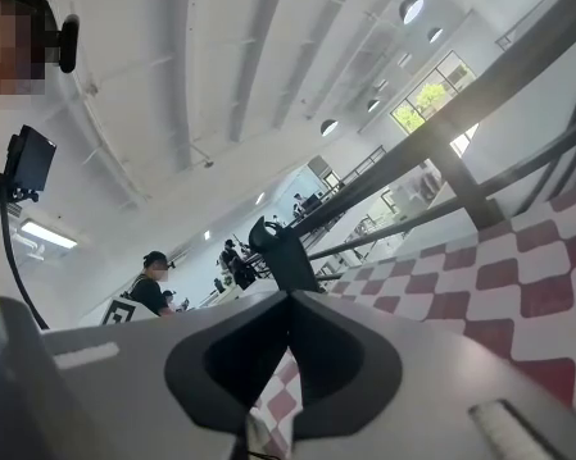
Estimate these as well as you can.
Q1. Estimate the extra distance from the camera to the spot at pixel (173, 108) compared with the spot at pixel (435, 156). [centimeters] Use a full sentence.
A1. The spot at pixel (173, 108) sits deeper in the scene than the spot at pixel (435, 156), by 236 centimetres.

Q2. Could you tell me how far apart the spot at pixel (293, 71) and the spot at pixel (447, 212) really are in centimeters? Use a full sentence.
A2. The vector from the spot at pixel (293, 71) to the spot at pixel (447, 212) has a length of 460 centimetres.

Q3. Quick one: the spot at pixel (293, 71) or the spot at pixel (368, 145), which is farther out from the camera? Use a full sentence.
A3. Checking the spot at pixel (368, 145) against the spot at pixel (293, 71), the farther from the camera turns out to be the spot at pixel (368, 145).

Q4. What's the camera's distance to the spot at pixel (263, 100) in centimeters? Use a full sentence.
A4. The spot at pixel (263, 100) appears at a camera distance of 383 centimetres.

Q5. delta depth the spot at pixel (145, 82) vs the spot at pixel (447, 212) in centimeters? Use a full sentence.
A5. The depth gap between the spot at pixel (447, 212) and the farther spot at pixel (145, 82) is 156 centimetres.

